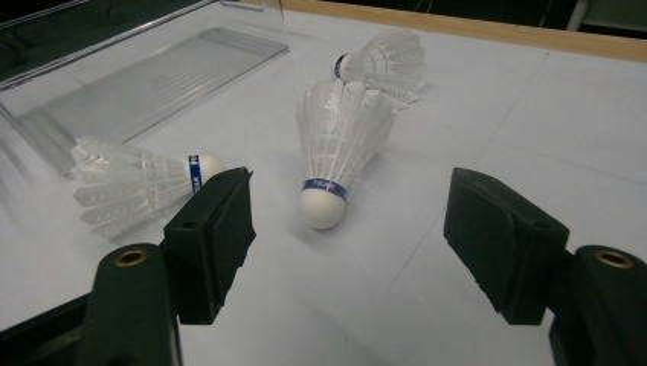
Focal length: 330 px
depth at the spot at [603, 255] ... 0.065 m
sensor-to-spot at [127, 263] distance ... 0.067 m
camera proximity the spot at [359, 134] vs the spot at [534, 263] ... the spot at [534, 263]
